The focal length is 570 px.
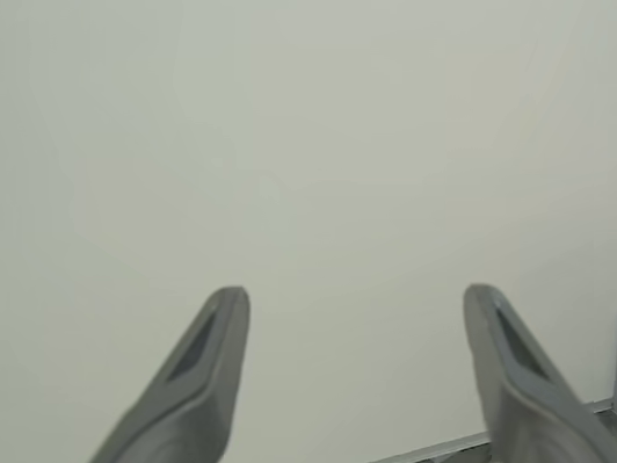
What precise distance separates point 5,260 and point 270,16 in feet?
1.165

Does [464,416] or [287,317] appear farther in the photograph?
[464,416]

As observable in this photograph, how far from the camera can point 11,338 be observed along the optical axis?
2.011 feet

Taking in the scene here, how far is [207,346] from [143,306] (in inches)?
22.01

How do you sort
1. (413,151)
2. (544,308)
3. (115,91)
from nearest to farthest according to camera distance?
(115,91) → (413,151) → (544,308)

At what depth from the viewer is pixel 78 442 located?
2.157ft

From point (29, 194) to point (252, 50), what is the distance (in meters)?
0.256

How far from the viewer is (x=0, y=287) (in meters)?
0.596

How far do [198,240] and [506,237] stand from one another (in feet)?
1.199

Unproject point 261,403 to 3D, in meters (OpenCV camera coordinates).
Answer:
(-0.055, 0.208, 0.687)

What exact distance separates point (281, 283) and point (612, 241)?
1.447 ft

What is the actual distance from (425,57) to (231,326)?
0.562 m

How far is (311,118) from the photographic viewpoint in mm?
601

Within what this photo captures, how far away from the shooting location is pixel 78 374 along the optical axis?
0.636m

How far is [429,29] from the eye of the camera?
23.47 inches

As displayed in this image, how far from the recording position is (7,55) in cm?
54.1

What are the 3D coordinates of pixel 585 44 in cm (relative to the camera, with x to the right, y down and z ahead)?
(31.9, -21.6, 63.0)

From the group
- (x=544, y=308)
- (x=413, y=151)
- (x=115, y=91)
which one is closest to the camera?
(x=115, y=91)

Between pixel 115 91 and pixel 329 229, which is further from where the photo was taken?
pixel 329 229

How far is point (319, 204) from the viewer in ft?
2.066

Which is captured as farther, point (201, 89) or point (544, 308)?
point (544, 308)

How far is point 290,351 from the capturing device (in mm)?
673

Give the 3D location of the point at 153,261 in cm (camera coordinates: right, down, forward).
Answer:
(-16.0, 3.2, 61.5)
